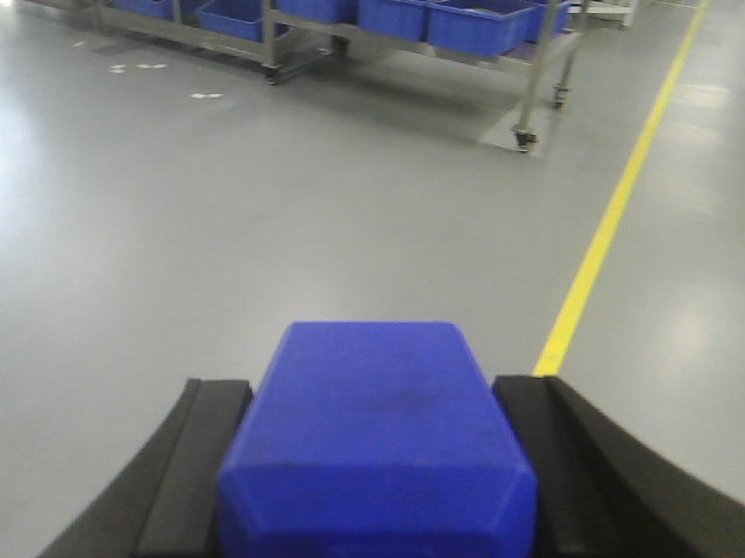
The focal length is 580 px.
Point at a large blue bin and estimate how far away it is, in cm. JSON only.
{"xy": [376, 448], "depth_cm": 8.3}
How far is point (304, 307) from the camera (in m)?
1.604
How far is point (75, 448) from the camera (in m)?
1.216
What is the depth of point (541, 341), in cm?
153.2
